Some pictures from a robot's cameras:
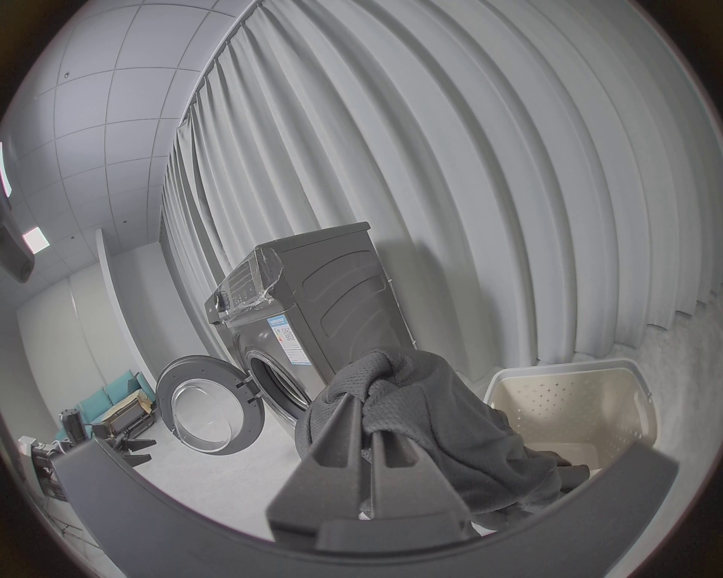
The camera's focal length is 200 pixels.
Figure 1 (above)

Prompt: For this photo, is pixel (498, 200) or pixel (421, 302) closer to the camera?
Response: pixel (498, 200)

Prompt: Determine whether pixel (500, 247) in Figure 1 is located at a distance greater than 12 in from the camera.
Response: yes

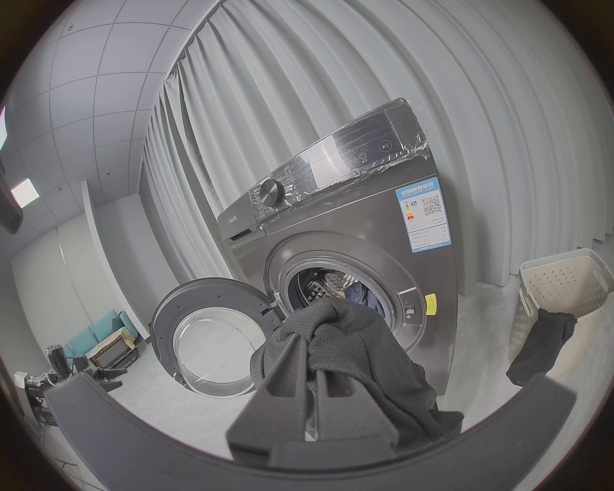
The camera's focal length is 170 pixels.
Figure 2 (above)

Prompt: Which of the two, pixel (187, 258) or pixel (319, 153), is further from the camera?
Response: pixel (187, 258)

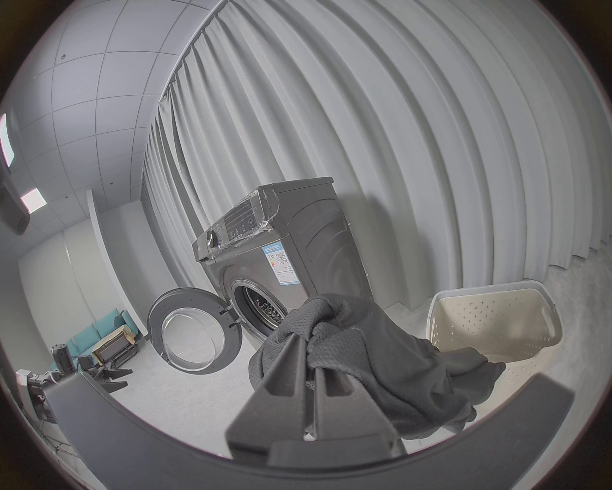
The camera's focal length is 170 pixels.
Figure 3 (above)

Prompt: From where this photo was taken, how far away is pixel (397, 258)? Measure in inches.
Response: 30.8 in

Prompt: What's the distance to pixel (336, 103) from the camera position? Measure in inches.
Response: 24.6 in

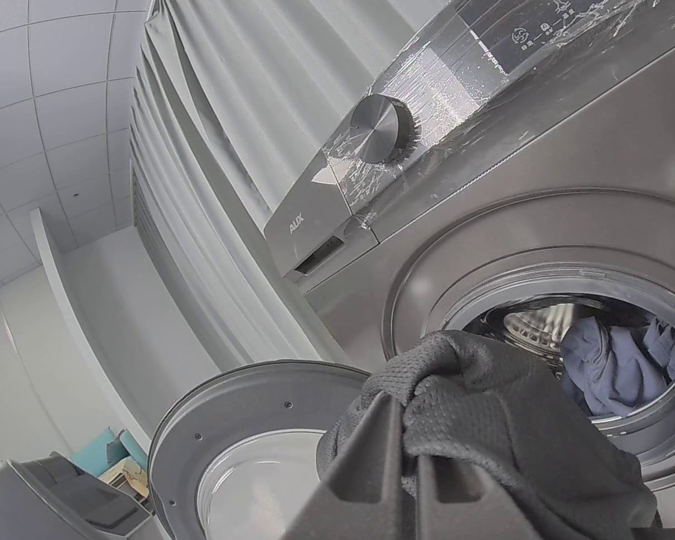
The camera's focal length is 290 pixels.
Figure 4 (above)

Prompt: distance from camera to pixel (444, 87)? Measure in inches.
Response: 6.9 in

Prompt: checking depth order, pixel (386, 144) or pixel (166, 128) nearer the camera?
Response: pixel (386, 144)

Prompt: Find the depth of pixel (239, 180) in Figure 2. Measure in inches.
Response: 43.1 in

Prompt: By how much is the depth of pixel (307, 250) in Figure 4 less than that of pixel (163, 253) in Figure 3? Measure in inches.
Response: 109.1 in

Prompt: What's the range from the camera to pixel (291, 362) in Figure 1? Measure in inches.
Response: 15.1 in

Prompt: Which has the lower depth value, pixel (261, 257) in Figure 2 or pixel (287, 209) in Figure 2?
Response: pixel (287, 209) in Figure 2

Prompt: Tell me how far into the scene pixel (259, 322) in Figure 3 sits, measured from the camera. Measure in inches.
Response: 28.1 in

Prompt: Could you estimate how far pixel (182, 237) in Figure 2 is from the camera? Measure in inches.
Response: 68.8 in

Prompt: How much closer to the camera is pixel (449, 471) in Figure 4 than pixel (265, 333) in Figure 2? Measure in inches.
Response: 16.9 in

